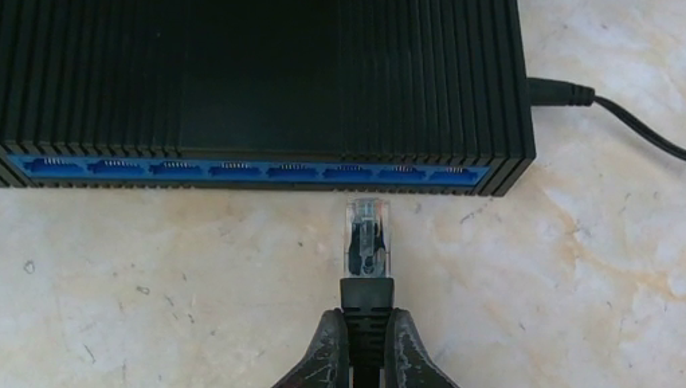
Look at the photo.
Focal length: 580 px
The scene depth at pixel (x=16, y=316) is 149mm.
Of the two, pixel (x=116, y=351) and pixel (x=549, y=230), the farther is pixel (x=549, y=230).
The depth of pixel (x=291, y=167) is 153mm.
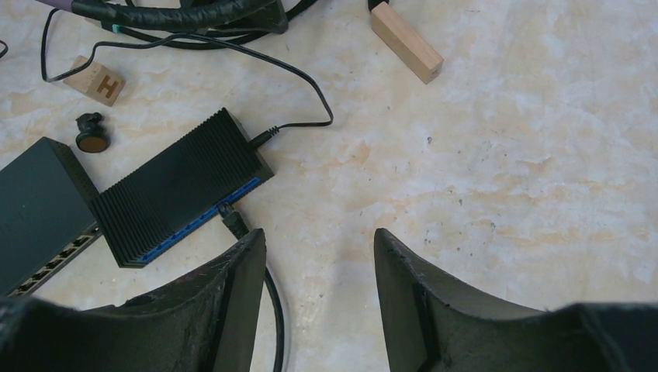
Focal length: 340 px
The scene depth at pixel (x=199, y=320) is 68mm.
Of the two, pixel (x=24, y=80) and pixel (x=534, y=64), the farther is pixel (x=24, y=80).
The depth of pixel (x=443, y=236) is 261mm.
